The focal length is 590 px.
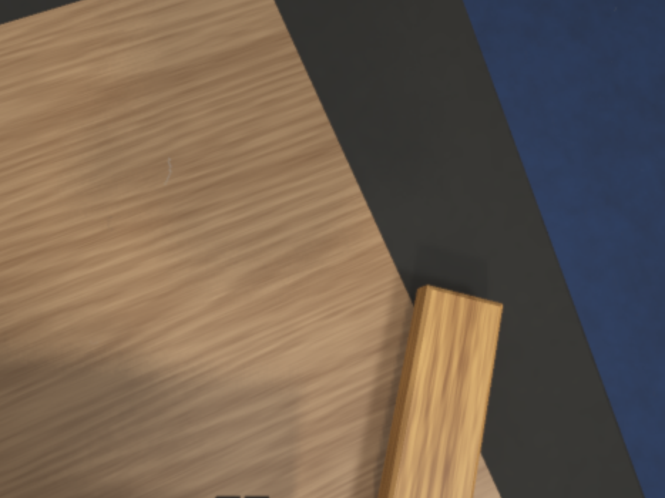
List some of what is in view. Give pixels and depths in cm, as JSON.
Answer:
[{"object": "block", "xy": [439, 420], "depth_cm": 16.7}]

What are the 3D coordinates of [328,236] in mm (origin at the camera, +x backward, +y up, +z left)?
(-185, 4, 2)

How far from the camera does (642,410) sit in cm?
101.5

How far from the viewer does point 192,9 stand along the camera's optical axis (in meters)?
0.192

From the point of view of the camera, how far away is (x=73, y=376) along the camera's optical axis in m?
0.167

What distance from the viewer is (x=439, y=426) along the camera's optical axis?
166mm

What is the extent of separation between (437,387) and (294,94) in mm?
102

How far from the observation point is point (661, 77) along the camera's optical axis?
44.94 inches

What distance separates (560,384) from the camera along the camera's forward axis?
0.187 metres

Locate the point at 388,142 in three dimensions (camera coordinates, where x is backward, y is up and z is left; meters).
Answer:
(-0.194, 0.035, -0.018)

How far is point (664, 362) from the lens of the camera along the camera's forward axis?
1.037 metres

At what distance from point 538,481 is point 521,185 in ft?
0.304

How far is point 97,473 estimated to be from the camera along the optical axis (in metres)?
0.164
